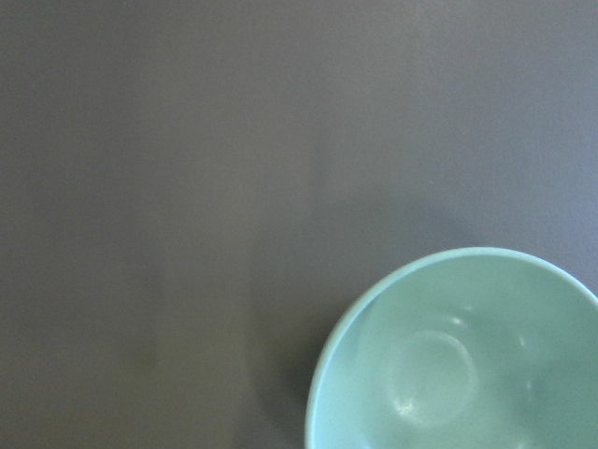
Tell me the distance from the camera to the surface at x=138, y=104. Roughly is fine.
About 20cm.
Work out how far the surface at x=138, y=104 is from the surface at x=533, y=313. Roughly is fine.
About 20cm.
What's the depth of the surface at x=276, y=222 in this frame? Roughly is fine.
About 21cm.
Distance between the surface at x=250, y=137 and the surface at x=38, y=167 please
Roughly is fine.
About 10cm.
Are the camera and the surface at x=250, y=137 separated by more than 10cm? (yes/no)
Yes.
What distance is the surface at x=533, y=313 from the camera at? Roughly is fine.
About 19cm.
